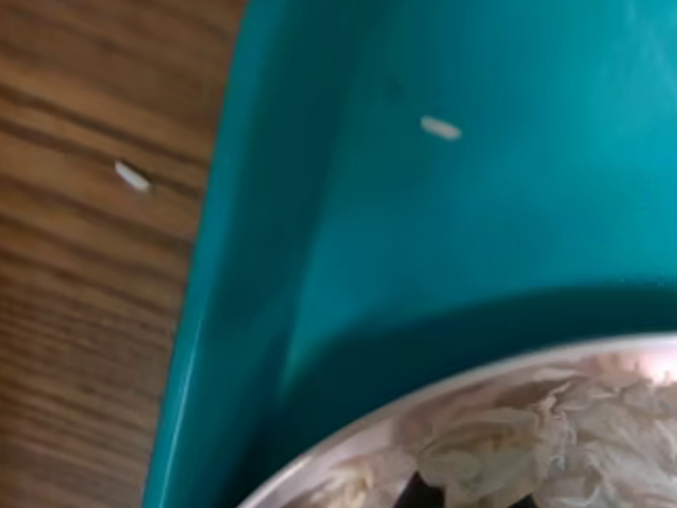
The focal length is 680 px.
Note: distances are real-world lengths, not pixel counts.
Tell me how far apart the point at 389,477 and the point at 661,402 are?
0.150ft

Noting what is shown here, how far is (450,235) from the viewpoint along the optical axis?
0.358ft

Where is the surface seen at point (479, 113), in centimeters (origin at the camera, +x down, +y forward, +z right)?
(-2.2, 10.3, 2.2)

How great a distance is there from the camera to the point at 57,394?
135 millimetres

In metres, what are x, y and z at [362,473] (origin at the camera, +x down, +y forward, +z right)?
(0.036, 0.113, 0.004)

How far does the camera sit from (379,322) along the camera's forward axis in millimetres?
116

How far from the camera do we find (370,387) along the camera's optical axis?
119mm

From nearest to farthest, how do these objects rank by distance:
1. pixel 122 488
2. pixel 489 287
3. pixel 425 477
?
pixel 425 477, pixel 489 287, pixel 122 488

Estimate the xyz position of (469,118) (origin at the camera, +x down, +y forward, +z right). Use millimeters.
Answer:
(-21, 103, 20)

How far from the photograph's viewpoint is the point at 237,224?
103 millimetres

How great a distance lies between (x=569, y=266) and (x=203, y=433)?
0.216ft

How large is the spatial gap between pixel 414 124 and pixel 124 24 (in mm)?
48

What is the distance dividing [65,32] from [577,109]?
0.080 m

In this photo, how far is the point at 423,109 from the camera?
10.4cm

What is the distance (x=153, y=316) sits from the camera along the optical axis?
0.127 metres

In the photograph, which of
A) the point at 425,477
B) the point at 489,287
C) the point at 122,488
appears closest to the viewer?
the point at 425,477

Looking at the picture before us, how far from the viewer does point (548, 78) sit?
0.326 ft

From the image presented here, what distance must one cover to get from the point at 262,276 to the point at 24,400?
5.7 cm

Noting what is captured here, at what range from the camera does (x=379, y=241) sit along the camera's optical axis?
0.112 meters

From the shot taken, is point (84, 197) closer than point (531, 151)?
No

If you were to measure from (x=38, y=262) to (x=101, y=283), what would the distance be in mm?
11
